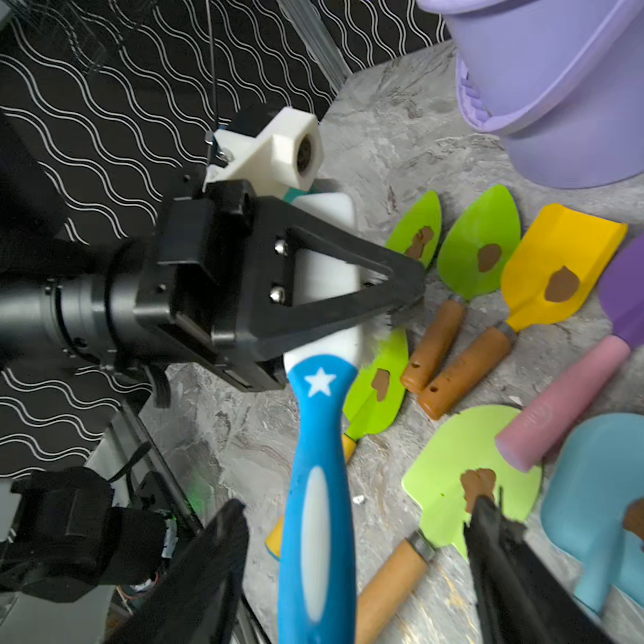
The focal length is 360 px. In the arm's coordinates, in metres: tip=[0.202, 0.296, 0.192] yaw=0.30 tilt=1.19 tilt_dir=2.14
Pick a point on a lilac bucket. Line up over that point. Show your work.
Lilac bucket: pixel (611, 112)
Where the gripper would land: (526, 570)
Gap right in the image ≈ 0.133 m
Gap up in the image ≈ 0.226 m
Image right, in the arm's axes = (cos(yaw), sin(yaw)) = (cos(0.30), sin(0.30)) = (0.955, 0.296)
Image up, in the arm's axes = (-sin(yaw), cos(yaw)) = (-0.296, 0.955)
Move = gap right × image right + gap up × image up = 0.133 × (0.955, 0.296) + 0.226 × (-0.296, 0.955) = (0.060, 0.255) m
Goal = tip + move = (0.202, 0.296) + (0.060, 0.255) = (0.262, 0.551) m
Length of the move = √(0.060² + 0.255²) = 0.262 m
Lined up before the move (within 0.02 m)? 0.262 ≥ 0.02, so no
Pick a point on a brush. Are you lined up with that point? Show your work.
Brush: pixel (321, 475)
Where the gripper would land: (526, 570)
Gap right in the image ≈ -0.018 m
Gap up in the image ≈ 0.014 m
Image right, in the arm's axes = (cos(yaw), sin(yaw)) = (cos(0.30), sin(0.30)) = (0.955, 0.296)
Image up, in the arm's axes = (-sin(yaw), cos(yaw)) = (-0.296, 0.955)
Move = gap right × image right + gap up × image up = -0.018 × (0.955, 0.296) + 0.014 × (-0.296, 0.955) = (-0.021, 0.008) m
Goal = tip + move = (0.202, 0.296) + (-0.021, 0.008) = (0.181, 0.304) m
Length of the move = √((-0.021)² + 0.008²) = 0.022 m
Lined up (within 0.02 m)? 0.022 ≥ 0.02, so no
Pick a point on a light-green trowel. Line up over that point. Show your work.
Light-green trowel: pixel (444, 469)
Where the gripper would land: (526, 570)
Gap right in the image ≈ -0.040 m
Gap up in the image ≈ 0.057 m
Image right, in the arm's axes = (cos(yaw), sin(yaw)) = (cos(0.30), sin(0.30)) = (0.955, 0.296)
Image up, in the arm's axes = (-sin(yaw), cos(yaw)) = (-0.296, 0.955)
Move = gap right × image right + gap up × image up = -0.040 × (0.955, 0.296) + 0.057 × (-0.296, 0.955) = (-0.055, 0.043) m
Goal = tip + move = (0.202, 0.296) + (-0.055, 0.043) = (0.147, 0.339) m
Length of the move = √((-0.055)² + 0.043²) = 0.070 m
Lined up before the move (within 0.02 m)? 0.070 ≥ 0.02, so no
